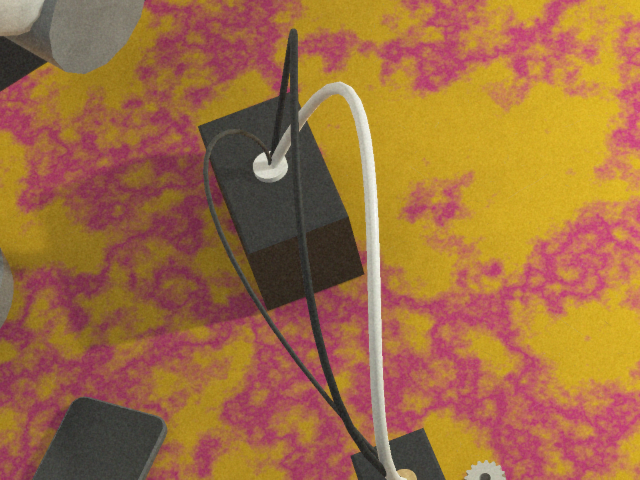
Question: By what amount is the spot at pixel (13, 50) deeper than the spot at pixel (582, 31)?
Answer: 1.37 metres

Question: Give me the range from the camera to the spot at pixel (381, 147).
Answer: 1.67 metres

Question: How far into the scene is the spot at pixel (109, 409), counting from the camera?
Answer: 1.57 metres

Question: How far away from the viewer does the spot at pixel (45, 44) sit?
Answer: 1.61 metres

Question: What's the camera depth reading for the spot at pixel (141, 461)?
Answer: 1.54 metres

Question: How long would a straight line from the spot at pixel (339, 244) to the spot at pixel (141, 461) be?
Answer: 0.21 metres

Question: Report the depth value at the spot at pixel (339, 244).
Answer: 1.57 metres

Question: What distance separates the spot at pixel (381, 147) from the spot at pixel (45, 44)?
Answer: 0.27 metres

